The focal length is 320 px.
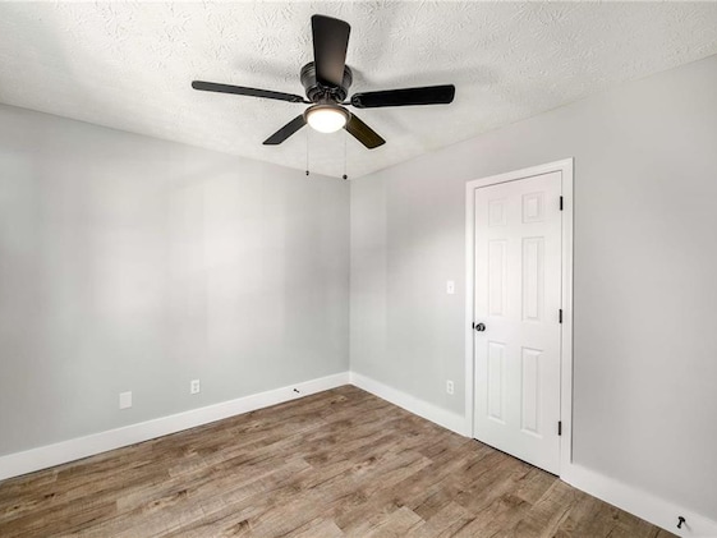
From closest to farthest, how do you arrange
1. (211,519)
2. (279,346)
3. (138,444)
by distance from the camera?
1. (211,519)
2. (138,444)
3. (279,346)

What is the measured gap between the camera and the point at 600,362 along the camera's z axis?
210 centimetres

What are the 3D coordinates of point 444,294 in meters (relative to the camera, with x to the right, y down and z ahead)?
(0.77, 0.23, 3.00)

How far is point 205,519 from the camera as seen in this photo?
1825mm

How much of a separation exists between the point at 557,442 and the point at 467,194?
1941mm

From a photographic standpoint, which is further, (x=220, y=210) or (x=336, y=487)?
(x=220, y=210)

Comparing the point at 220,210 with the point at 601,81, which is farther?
the point at 220,210

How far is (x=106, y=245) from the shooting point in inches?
97.0

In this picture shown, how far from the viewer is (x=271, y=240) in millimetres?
3383

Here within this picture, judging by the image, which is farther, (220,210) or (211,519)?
(220,210)

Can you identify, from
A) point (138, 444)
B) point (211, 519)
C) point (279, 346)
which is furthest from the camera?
point (279, 346)

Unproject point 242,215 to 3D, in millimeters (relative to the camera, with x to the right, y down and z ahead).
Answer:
(-1164, -534, 3178)

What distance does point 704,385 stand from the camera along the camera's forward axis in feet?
5.78

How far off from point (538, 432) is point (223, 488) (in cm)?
221

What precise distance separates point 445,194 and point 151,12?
7.77 ft

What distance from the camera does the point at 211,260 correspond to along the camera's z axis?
2980 millimetres

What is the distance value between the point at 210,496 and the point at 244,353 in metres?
1.34

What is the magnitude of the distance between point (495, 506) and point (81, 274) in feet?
10.7

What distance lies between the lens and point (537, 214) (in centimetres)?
239

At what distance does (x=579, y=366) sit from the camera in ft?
7.17

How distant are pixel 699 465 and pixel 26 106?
182 inches

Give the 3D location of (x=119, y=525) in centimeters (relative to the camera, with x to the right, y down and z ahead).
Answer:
(-134, 143, 176)

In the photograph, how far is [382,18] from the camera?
1452 millimetres
